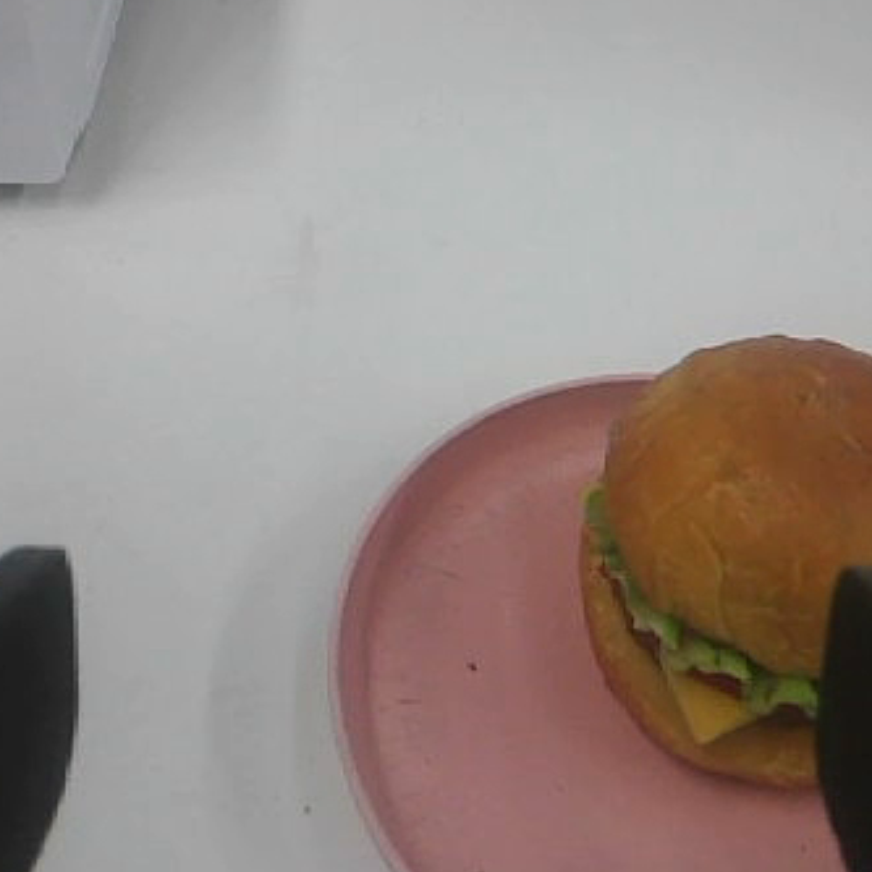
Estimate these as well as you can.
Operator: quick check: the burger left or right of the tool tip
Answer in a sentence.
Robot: Relative to the gripper, the burger is on the right.
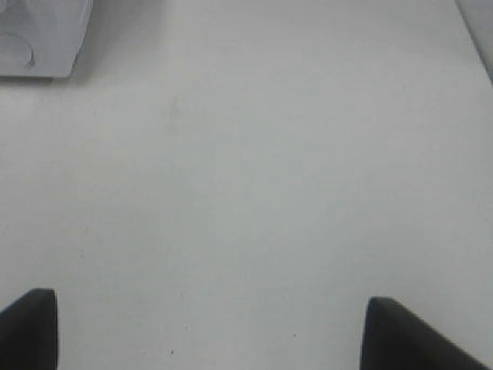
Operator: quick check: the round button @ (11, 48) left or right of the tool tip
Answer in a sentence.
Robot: Relative to the gripper, the round button @ (11, 48) is on the left.
